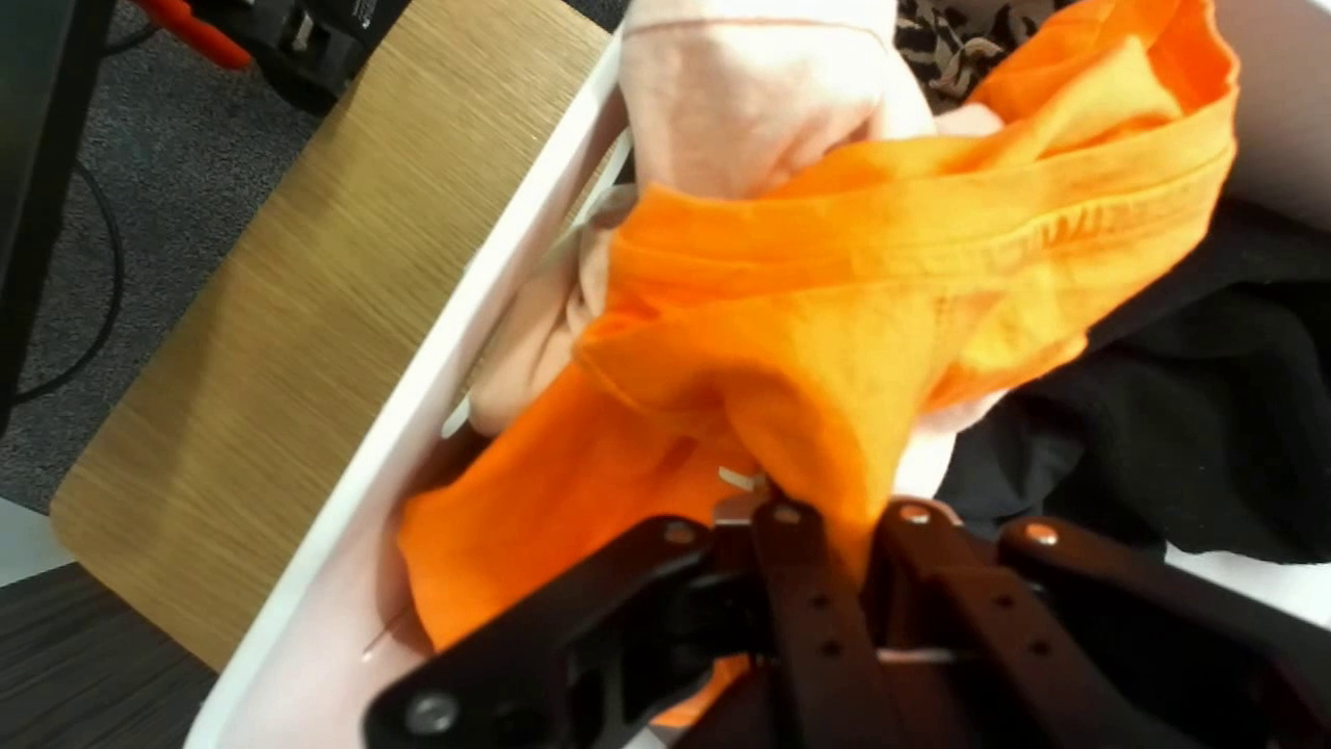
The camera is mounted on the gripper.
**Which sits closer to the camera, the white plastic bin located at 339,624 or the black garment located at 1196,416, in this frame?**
The white plastic bin.

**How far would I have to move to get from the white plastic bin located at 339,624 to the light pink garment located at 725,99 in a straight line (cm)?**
15.7 centimetres.

